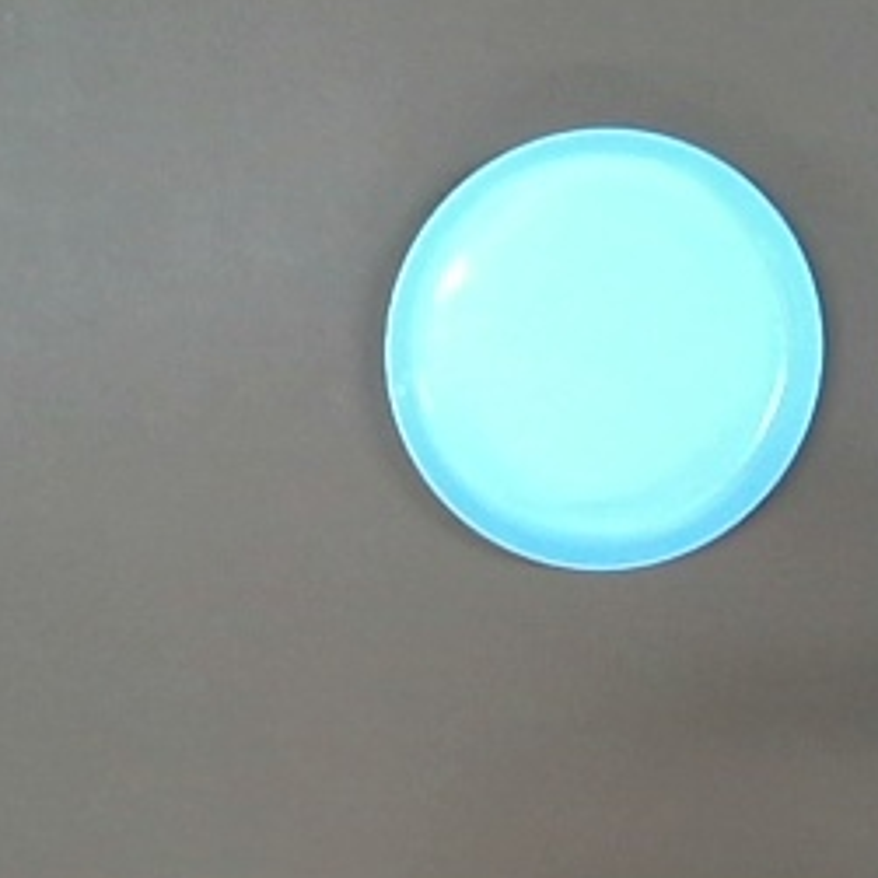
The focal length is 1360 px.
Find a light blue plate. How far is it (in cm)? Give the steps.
Location: (603, 316)
Opposite edges: (603, 131), (603, 568)
Apparent size = 568 − 131 = 437 px
Real size ≈ 18.5 cm
Depth = focal length × real size / apparent size = 1360 × 18.5 / 437 = 57.6 cm
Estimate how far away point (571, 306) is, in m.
0.58
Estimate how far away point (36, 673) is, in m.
0.63
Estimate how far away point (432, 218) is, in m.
0.57
